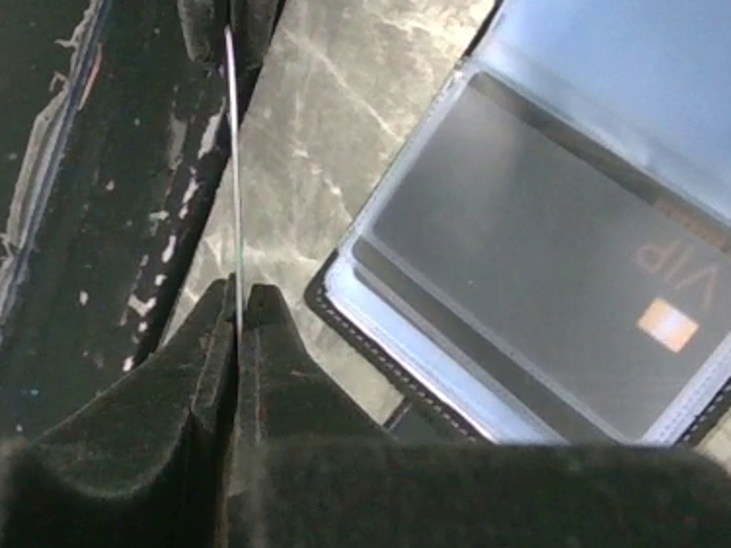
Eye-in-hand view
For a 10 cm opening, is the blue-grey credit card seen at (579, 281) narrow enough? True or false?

true

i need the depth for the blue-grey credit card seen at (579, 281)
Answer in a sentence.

Looking through the camera, the blue-grey credit card seen at (579, 281) is about 20.6 cm away.

